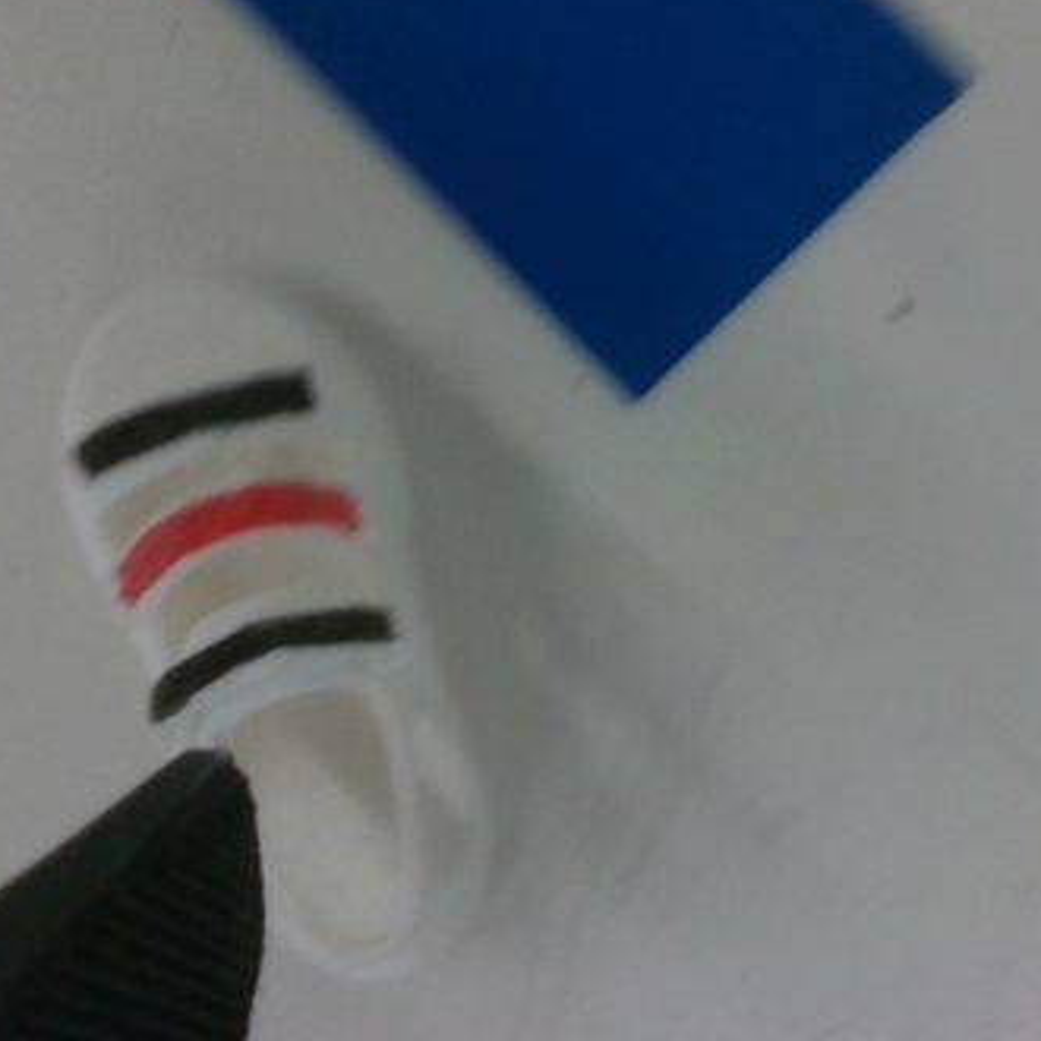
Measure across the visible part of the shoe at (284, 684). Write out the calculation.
Actual span ≈ 13.2 cm
Endpoints: (185, 286), (358, 977)
Apparent span = √((358 - 185)² + (977 - 286)²) = 712 px
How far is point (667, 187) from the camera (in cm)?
27.9
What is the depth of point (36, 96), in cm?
26.4
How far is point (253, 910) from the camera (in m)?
0.115
